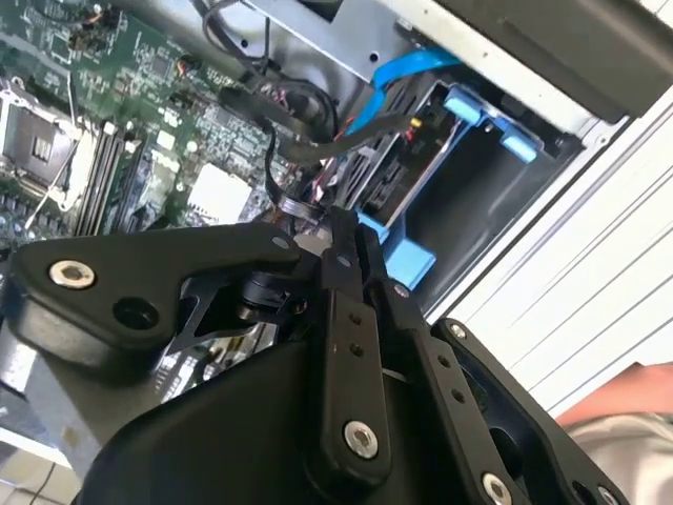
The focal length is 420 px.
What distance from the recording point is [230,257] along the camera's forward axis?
96mm

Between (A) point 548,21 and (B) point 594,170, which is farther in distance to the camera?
(B) point 594,170

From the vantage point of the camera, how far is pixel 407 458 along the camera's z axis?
7.4 centimetres

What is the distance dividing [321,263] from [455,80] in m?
0.116

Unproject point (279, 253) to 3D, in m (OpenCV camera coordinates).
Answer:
(-0.014, 0.001, 0.108)

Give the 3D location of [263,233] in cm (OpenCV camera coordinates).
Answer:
(-1.9, -0.5, 11.2)

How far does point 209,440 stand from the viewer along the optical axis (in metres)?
0.062

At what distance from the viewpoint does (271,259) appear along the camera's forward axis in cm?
10.4

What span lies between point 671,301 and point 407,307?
0.396 m

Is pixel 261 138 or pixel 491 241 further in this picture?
pixel 261 138

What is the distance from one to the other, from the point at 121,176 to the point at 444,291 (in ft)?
0.932

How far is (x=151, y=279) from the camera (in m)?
0.078

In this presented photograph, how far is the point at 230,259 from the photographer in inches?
3.76

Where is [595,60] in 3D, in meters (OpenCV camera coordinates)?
(0.099, -0.072, 0.156)

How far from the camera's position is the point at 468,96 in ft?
0.597

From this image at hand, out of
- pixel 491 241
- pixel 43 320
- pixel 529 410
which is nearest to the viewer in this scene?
pixel 43 320

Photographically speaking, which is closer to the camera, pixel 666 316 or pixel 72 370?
pixel 72 370

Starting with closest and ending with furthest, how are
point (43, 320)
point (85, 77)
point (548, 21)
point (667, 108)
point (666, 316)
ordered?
point (43, 320), point (548, 21), point (667, 108), point (85, 77), point (666, 316)

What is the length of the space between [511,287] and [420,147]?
250 mm

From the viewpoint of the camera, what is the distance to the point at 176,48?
314mm

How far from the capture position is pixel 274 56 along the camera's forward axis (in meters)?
0.316

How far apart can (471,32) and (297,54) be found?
0.190m

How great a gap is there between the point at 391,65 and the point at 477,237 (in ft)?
0.344
